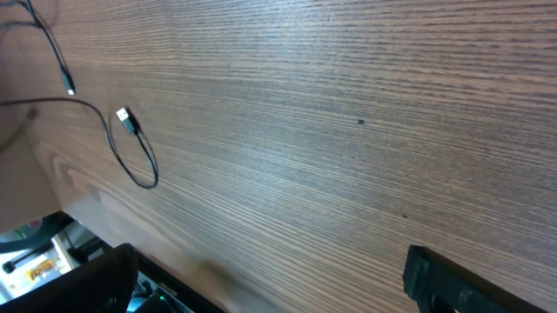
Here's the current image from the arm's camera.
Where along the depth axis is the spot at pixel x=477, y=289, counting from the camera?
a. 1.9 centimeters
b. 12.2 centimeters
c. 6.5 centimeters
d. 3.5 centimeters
c. 6.5 centimeters
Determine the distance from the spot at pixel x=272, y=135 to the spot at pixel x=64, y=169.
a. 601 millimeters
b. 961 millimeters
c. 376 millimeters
a. 601 millimeters
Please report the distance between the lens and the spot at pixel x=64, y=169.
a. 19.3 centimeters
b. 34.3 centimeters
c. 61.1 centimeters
c. 61.1 centimeters
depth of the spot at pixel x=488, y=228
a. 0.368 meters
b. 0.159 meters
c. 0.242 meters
b. 0.159 meters
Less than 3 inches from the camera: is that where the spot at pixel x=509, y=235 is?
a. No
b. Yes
a. No
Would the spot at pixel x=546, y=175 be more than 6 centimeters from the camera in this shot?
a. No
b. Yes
b. Yes
